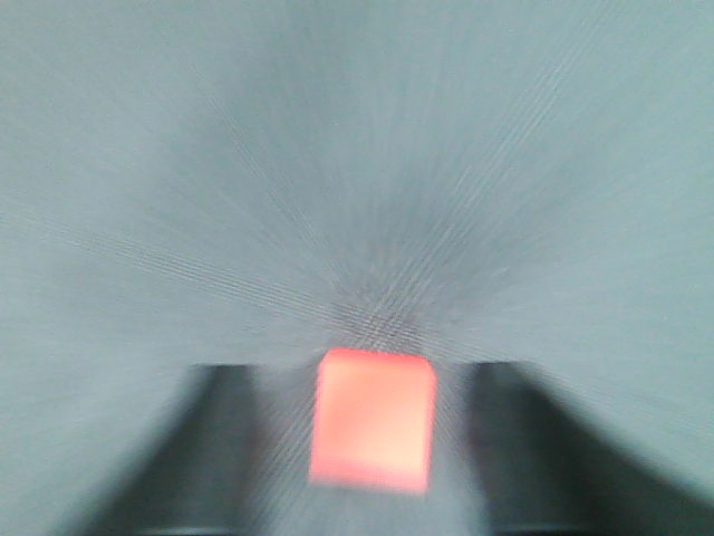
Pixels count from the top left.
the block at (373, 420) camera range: 19.9 cm
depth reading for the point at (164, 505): 7.1 cm
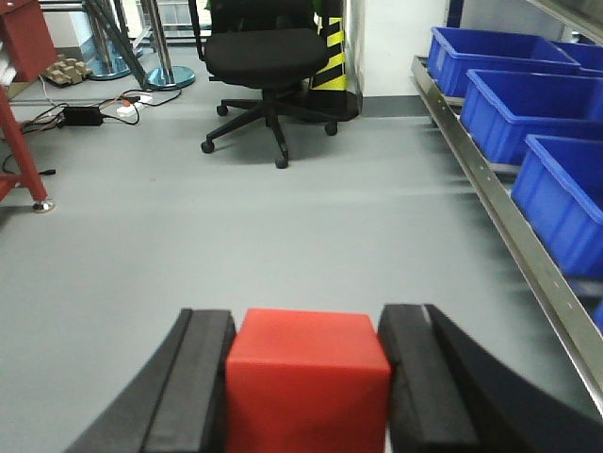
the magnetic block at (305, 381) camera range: 9.6 cm
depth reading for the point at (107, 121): 243.9 cm
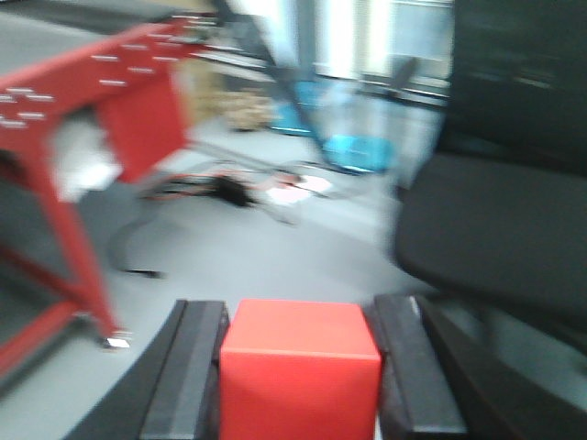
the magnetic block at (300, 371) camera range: 9.3 cm
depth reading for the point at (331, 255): 151.6 cm
